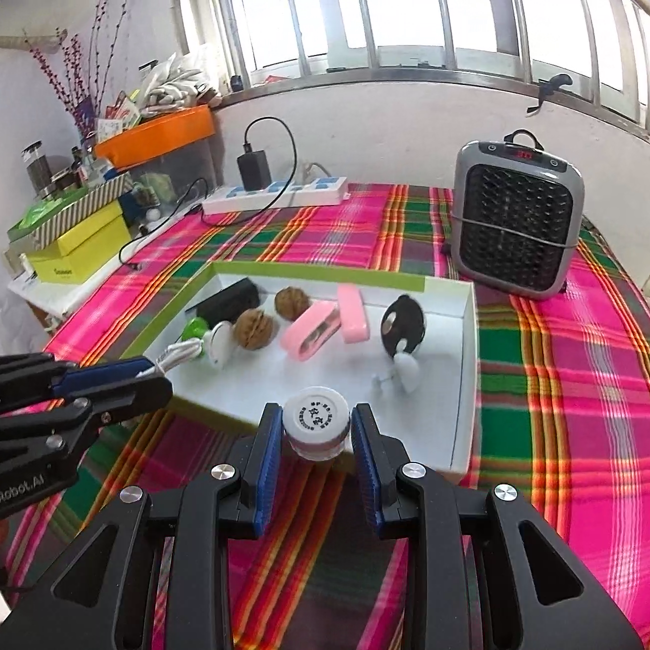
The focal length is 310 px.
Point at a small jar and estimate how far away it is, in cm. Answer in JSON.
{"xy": [317, 414], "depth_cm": 11.5}
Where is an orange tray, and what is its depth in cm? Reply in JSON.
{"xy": [172, 132], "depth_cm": 44.8}
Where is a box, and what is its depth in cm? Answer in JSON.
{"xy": [70, 260], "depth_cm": 38.5}
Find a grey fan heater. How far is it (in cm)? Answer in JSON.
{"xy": [517, 201], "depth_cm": 18.5}
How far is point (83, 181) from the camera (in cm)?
65.5
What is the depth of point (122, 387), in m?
0.12
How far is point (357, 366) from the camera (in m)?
0.21
